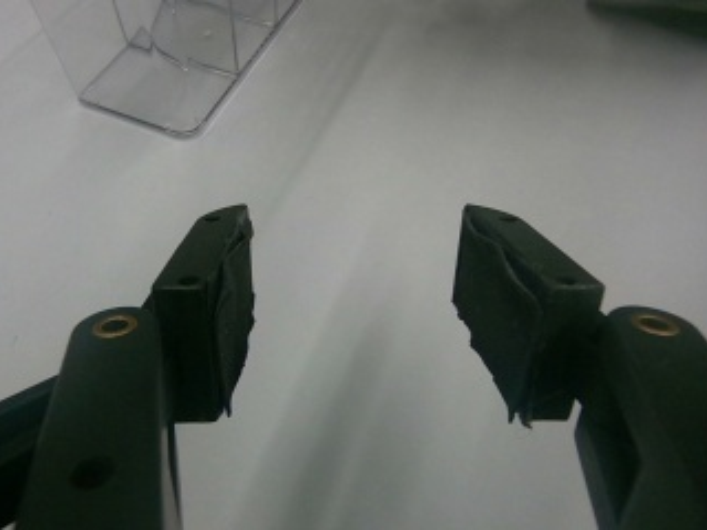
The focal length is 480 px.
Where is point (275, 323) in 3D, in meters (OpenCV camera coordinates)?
(-0.027, 0.020, 0.159)

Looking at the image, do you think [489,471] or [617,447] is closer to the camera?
[617,447]

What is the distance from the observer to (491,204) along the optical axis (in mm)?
196

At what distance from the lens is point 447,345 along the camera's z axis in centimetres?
16.2

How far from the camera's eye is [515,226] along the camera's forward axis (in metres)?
0.10

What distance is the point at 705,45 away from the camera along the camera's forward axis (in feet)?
0.88

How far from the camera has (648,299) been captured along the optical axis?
0.18 metres

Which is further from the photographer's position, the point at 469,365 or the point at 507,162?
the point at 507,162

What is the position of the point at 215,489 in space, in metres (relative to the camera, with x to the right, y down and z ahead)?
(-0.039, 0.063, 0.132)

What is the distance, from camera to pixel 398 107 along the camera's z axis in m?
0.22

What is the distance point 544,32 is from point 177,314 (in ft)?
0.86

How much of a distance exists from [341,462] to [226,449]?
0.111 feet

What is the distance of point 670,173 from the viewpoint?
0.705ft

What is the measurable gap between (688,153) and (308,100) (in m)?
0.17

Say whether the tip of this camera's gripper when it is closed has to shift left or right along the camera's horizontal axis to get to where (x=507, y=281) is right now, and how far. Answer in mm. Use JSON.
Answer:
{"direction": "right", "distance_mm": 29}

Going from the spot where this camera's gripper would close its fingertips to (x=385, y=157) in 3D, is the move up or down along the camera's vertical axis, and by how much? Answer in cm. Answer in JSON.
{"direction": "up", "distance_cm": 4.0}

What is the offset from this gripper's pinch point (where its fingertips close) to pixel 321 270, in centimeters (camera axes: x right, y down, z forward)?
(-0.9, 0.7, 6.4)

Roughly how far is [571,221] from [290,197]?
0.11 metres

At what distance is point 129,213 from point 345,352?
0.318 feet

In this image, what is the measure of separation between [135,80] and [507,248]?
18.8cm

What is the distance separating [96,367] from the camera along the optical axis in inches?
2.52

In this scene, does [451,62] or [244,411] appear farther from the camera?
[451,62]

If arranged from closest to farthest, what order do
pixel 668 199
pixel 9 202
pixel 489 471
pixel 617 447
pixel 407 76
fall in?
pixel 617 447 → pixel 489 471 → pixel 9 202 → pixel 668 199 → pixel 407 76

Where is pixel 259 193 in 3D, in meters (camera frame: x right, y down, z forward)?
(-0.037, -0.028, 0.186)

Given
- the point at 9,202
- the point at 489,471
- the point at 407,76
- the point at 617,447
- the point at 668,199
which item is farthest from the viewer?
the point at 407,76

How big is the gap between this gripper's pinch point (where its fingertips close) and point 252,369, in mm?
64

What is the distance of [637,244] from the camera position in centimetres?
19.2
